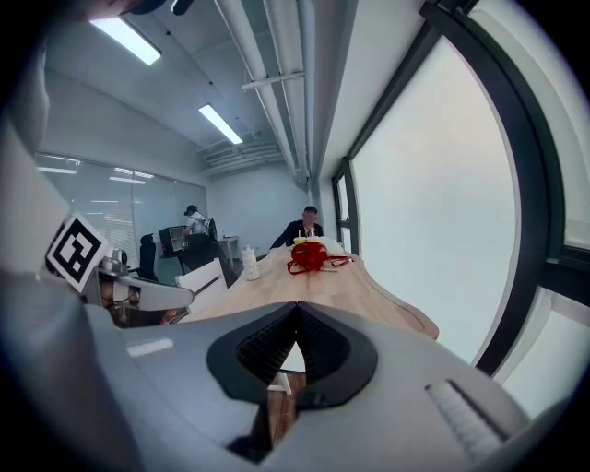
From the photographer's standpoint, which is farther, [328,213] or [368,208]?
[328,213]

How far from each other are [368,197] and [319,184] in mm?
1393

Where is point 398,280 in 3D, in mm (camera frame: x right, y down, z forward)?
(785, 375, 903)

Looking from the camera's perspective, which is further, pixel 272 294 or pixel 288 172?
pixel 288 172

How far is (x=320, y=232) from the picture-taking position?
181.6cm

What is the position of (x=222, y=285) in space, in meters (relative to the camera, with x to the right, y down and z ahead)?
(-0.496, 0.353, 0.826)

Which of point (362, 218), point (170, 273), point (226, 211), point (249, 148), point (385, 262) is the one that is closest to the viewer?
point (385, 262)

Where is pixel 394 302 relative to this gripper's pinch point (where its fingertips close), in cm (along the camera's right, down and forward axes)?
(31.9, 17.5, 26.0)

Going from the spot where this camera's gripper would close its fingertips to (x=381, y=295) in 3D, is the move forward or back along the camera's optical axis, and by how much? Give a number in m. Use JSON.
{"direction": "forward", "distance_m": 0.317}

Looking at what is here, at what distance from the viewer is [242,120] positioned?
2.31m

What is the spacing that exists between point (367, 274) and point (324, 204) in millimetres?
2094

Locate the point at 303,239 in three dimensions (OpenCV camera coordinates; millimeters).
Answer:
(48, 51, 1022)

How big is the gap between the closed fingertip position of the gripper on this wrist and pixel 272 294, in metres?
0.49

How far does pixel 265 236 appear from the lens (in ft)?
12.20

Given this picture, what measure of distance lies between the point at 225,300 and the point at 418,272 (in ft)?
3.47

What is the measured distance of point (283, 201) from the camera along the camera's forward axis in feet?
11.84

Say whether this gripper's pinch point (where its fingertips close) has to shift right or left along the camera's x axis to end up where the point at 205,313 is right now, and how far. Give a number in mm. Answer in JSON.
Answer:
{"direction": "left", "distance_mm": 330}

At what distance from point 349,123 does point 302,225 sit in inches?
49.73

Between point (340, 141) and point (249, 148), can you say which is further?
point (249, 148)

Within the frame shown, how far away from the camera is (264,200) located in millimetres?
3651

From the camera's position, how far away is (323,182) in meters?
2.54

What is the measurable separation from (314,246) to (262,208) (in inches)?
124.57

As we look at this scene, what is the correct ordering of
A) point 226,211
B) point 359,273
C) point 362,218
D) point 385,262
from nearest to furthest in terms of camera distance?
point 359,273 → point 385,262 → point 362,218 → point 226,211

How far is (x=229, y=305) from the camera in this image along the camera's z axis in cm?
47.0

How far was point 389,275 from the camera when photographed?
3.434ft

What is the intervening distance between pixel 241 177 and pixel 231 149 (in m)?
0.84

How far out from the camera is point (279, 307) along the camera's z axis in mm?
94
